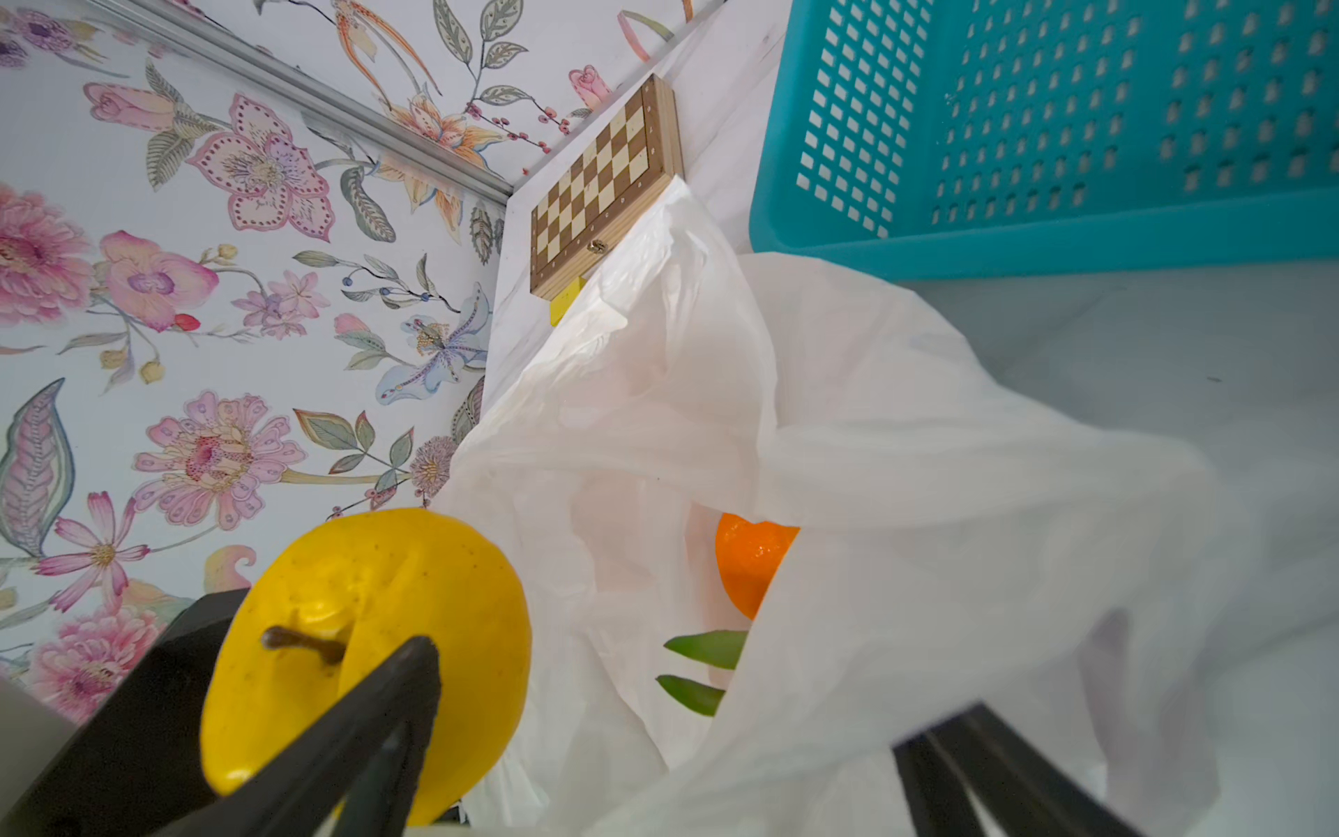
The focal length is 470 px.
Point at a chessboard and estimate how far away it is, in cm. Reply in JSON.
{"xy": [630, 164], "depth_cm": 47.5}
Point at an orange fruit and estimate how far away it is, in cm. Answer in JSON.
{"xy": [750, 547], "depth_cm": 26.9}
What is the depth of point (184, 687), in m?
0.15
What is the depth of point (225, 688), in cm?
10.4
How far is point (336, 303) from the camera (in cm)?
65.7
